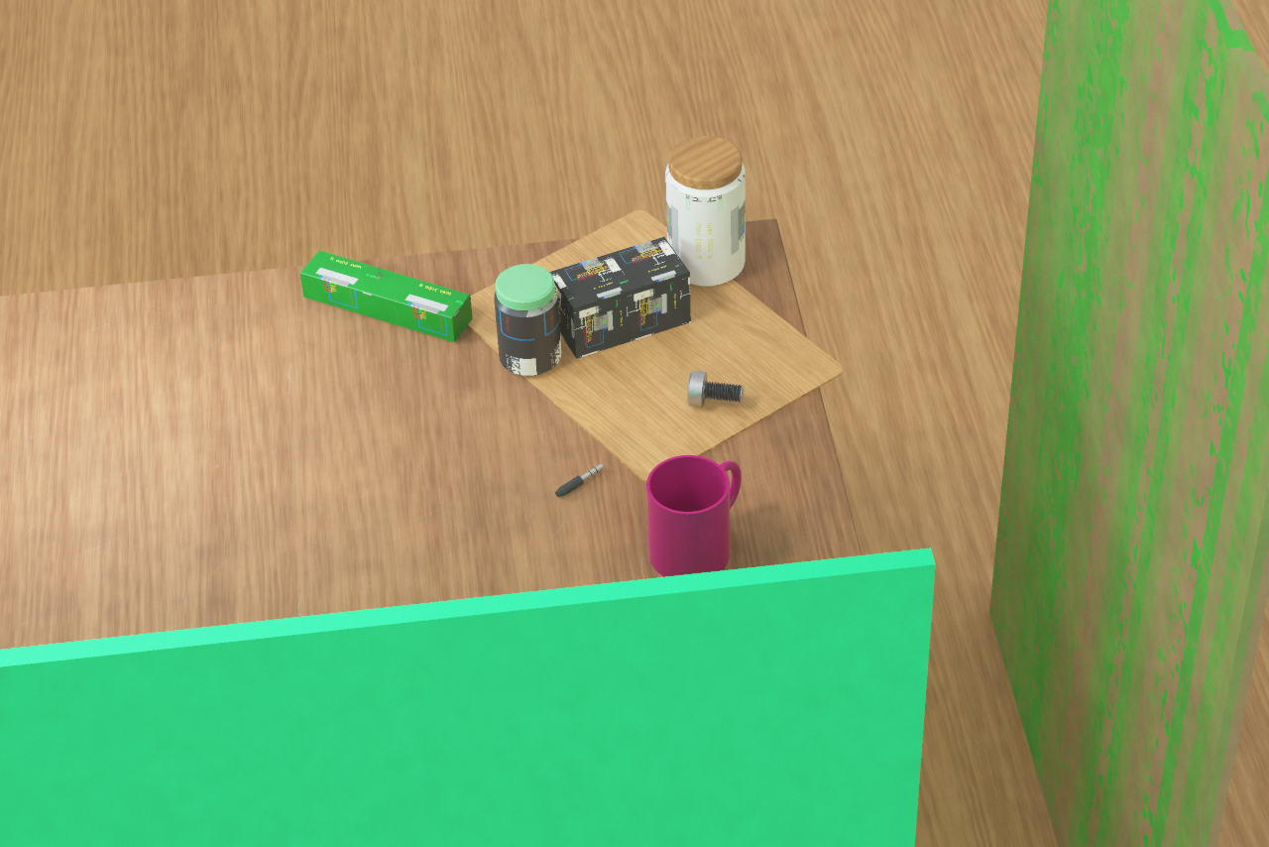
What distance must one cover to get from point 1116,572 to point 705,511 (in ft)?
1.765

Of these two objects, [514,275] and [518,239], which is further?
[518,239]

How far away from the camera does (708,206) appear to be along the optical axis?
112.61 inches

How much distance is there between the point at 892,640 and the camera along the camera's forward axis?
7.750 feet

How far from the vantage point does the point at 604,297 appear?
2826 mm

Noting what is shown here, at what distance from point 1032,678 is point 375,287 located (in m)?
1.013

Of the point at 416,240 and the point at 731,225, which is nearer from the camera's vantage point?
the point at 731,225

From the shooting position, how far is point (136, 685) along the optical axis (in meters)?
2.282

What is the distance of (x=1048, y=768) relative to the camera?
329.7 cm

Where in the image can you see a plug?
(577, 481)

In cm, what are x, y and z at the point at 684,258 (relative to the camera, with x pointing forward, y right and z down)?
(292.1, 5.5, -18.2)

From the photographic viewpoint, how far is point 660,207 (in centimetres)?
421.2

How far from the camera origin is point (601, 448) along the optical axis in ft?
9.083

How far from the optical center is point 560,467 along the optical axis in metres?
2.750

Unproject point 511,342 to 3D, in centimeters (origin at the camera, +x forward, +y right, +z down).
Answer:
(281.4, -13.1, -8.6)

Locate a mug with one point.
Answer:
(690, 514)

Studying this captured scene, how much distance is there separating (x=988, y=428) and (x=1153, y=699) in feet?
3.659

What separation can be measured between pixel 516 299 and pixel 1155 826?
874 millimetres
